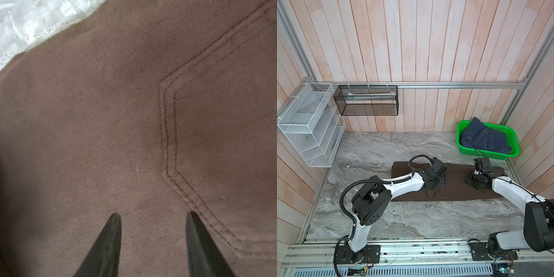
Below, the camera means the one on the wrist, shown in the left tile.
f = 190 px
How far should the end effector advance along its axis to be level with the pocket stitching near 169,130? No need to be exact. approx. 5 centimetres
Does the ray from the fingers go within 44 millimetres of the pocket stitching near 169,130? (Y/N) Y
